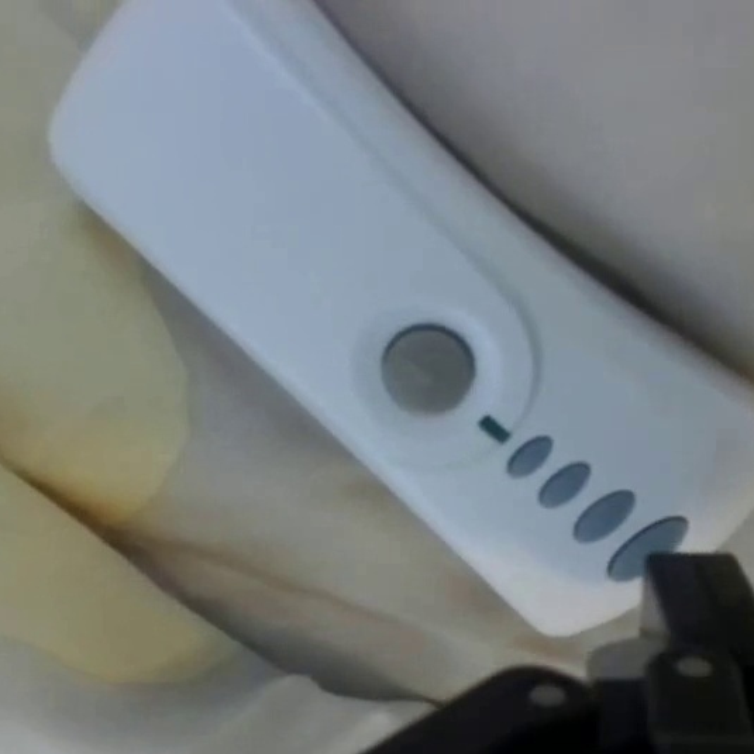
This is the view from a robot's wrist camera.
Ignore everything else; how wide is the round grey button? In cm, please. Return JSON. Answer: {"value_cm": 1.5}
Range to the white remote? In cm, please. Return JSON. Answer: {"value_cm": 15.8}
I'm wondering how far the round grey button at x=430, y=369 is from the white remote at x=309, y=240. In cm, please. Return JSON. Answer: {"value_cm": 2.7}
